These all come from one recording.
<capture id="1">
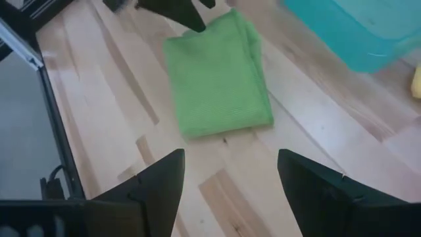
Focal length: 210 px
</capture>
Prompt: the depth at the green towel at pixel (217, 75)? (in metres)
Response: It's about 0.260m away.

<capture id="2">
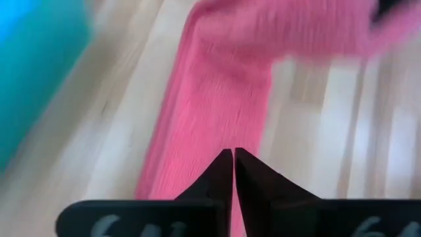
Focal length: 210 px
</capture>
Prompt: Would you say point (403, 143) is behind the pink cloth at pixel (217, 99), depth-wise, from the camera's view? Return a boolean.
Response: true

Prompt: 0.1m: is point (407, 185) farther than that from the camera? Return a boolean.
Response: true

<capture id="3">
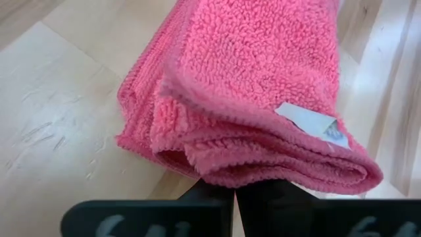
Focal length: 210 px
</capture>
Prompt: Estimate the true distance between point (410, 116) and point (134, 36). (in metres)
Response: I'd say 0.242m.

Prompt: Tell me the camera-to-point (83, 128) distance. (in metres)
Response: The camera is 0.096m from point (83, 128).

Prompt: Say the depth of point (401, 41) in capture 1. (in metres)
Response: Approximately 0.169m.

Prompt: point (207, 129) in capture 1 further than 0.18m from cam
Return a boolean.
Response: true

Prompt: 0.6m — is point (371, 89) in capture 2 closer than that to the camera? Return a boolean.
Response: true

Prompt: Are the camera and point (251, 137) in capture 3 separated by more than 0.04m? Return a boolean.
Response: true

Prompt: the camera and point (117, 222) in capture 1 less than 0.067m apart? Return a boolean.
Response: true

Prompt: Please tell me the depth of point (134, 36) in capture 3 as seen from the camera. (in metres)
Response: Depth: 0.113m.

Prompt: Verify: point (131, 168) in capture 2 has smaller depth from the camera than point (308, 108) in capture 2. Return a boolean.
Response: true

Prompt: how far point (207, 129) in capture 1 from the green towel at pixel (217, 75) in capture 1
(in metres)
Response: I get 0.066m.

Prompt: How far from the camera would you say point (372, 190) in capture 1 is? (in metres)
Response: Maybe 0.063m.

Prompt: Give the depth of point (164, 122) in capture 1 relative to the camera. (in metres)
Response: Looks like 0.286m.

